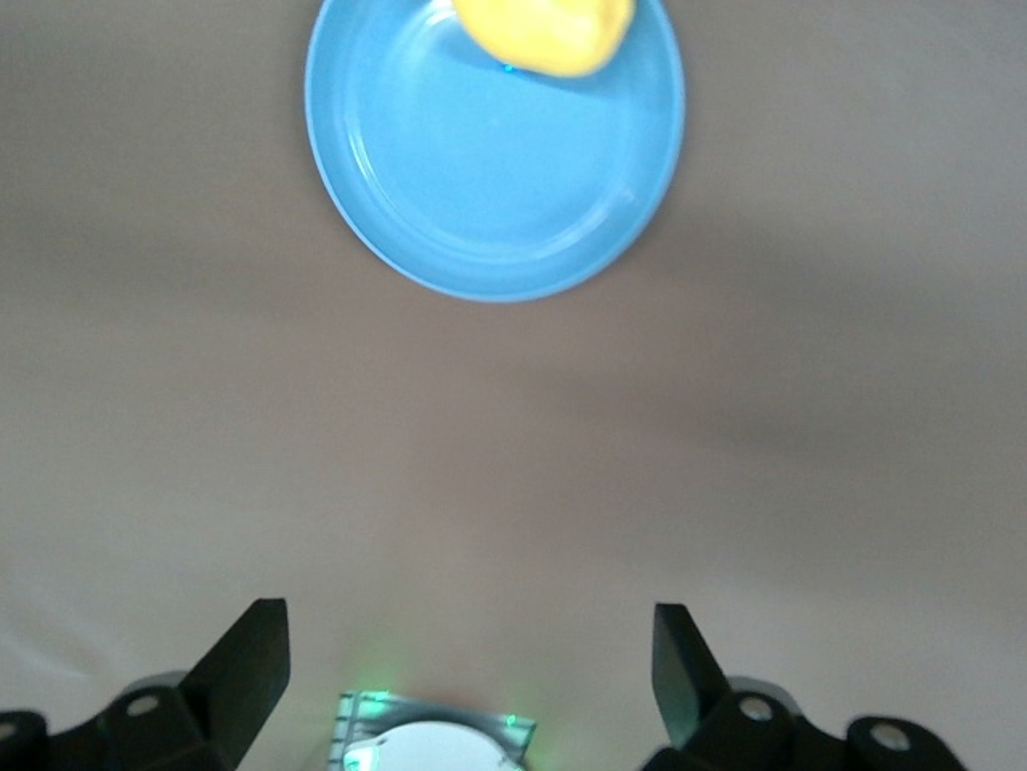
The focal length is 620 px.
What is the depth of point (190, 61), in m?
0.337
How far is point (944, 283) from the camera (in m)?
0.388
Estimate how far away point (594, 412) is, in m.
0.438
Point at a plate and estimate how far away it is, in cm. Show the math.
Location: (482, 175)
Edges: (313, 150), (679, 150)
Size in the image = 679 - 313 = 366 px
True size ~ 20.0 cm
Distance from the camera = focal length * true size / size in the image = 620 * 20.0 / 366 = 33.9 cm
